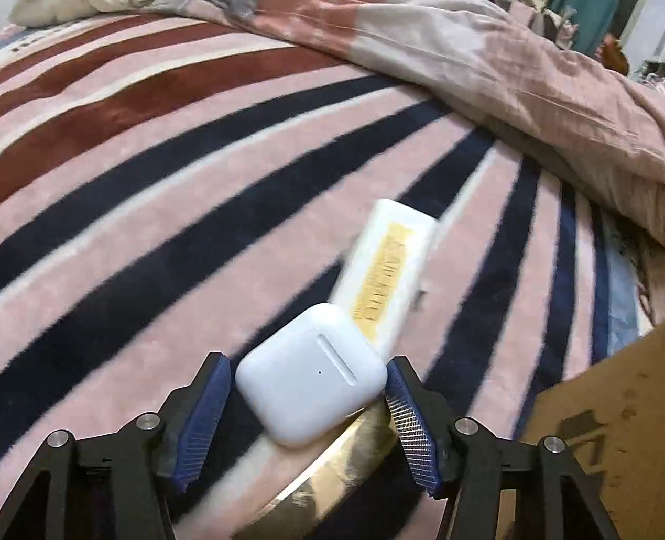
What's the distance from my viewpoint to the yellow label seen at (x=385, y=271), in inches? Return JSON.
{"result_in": 5.5}
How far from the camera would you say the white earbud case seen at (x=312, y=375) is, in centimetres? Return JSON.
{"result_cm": 10.9}
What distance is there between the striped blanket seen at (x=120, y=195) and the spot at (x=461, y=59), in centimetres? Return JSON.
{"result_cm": 37.1}
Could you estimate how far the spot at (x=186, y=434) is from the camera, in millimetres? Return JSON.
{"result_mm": 71}
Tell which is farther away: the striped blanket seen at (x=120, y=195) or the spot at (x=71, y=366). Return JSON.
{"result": "striped blanket seen at (x=120, y=195)"}
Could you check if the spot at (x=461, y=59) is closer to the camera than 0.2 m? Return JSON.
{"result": false}
